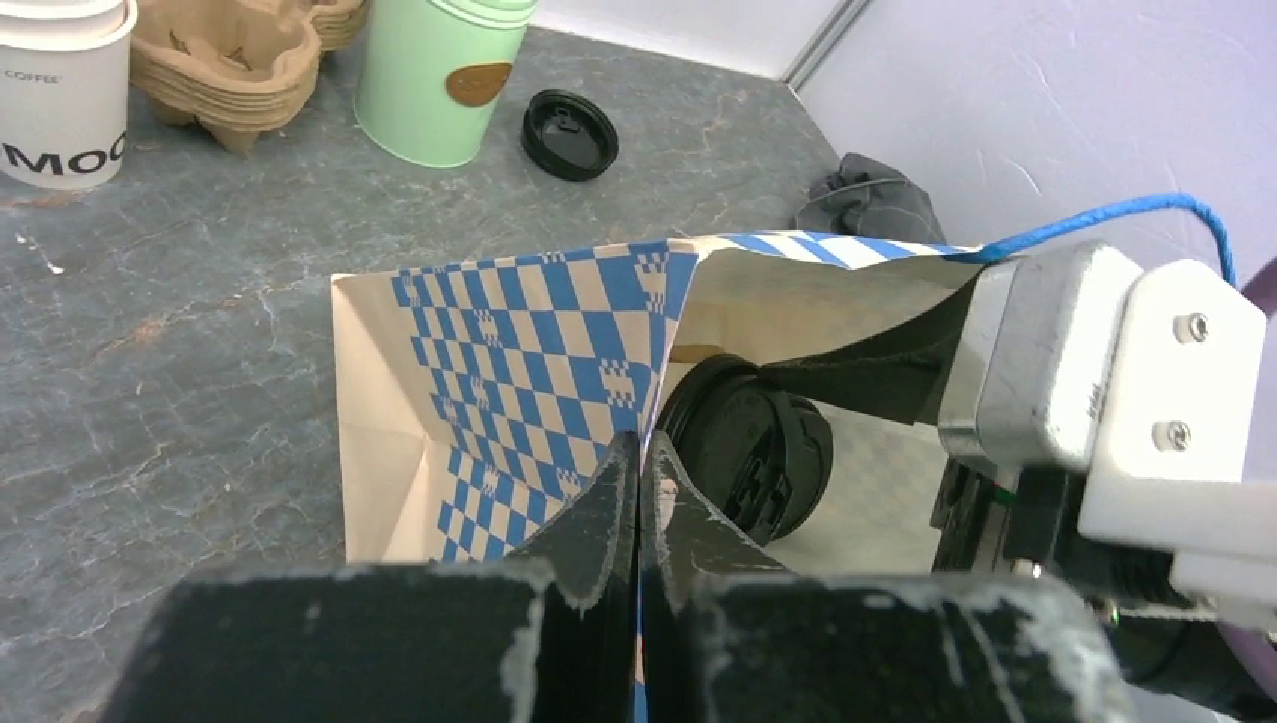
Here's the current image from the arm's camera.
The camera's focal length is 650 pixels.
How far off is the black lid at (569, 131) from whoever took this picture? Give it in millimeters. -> 621 mm from the camera.
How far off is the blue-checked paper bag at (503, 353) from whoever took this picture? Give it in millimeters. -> 187 mm from the camera.
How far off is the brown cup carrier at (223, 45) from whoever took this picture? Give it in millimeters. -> 445 mm from the camera.
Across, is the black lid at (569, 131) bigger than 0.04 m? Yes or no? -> yes
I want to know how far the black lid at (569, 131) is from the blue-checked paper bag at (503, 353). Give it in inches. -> Close to 19 in.
